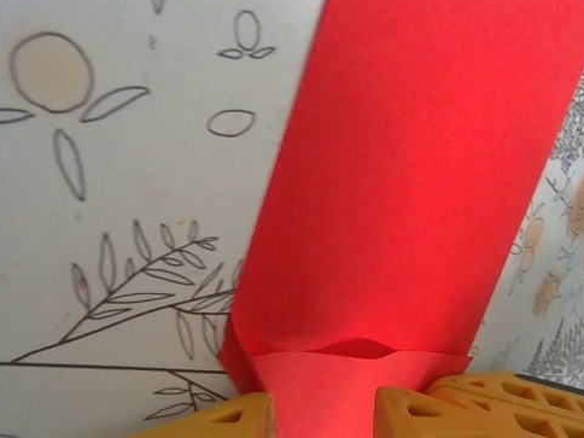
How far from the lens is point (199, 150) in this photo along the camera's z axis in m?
0.074

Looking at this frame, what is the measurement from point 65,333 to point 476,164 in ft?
0.330

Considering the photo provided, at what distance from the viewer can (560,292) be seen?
194 mm

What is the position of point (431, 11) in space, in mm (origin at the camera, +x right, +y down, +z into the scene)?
(28, -42, 97)

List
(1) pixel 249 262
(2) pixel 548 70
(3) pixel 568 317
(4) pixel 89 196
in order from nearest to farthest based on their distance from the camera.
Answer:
(4) pixel 89 196, (1) pixel 249 262, (2) pixel 548 70, (3) pixel 568 317

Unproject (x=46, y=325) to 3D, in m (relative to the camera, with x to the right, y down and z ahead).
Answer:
(-0.034, 0.015, 0.067)

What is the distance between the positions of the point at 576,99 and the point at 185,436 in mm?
153

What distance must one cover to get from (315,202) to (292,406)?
46 mm

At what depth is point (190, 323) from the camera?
8.2cm

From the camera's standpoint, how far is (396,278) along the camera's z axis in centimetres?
11.3

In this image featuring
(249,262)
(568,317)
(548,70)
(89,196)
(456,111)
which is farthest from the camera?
(568,317)

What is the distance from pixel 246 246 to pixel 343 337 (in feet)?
0.121

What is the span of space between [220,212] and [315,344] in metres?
0.040

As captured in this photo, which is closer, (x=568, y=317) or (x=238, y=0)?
(x=238, y=0)

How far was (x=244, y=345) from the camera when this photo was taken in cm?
9.1

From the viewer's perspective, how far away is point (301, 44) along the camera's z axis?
8.1cm

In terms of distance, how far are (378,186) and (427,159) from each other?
0.65 inches

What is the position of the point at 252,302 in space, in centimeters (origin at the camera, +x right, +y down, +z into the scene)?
(-0.7, 1.6, 8.9)

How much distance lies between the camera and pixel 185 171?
0.074 m

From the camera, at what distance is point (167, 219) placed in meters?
0.074

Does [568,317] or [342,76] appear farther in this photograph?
[568,317]

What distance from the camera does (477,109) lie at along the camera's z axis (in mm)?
115

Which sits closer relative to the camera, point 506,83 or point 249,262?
point 249,262
